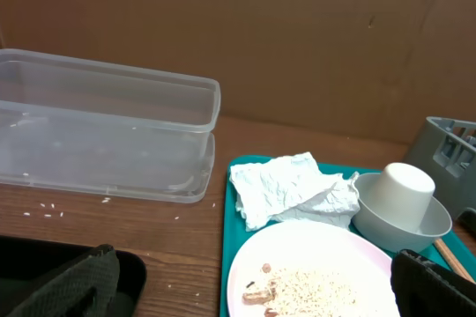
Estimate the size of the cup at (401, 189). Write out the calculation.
Real span: about 7.3 cm
Endpoints: (386, 220), (413, 166)
Span in pixels = sqrt((413 - 386)^2 + (220 - 166)^2) = 60 px
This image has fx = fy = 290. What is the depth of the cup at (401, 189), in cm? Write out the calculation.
Distance = focal length * real span / span in pixels = 290 * 7.3 / 60 = 35.3 cm
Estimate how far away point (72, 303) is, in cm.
7.3
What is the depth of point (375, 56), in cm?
55.7
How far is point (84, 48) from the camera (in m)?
0.552
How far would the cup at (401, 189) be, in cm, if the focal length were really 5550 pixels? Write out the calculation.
Distance = focal length * real span / span in pixels = 5550 * 7.3 / 60 = 675.2 cm
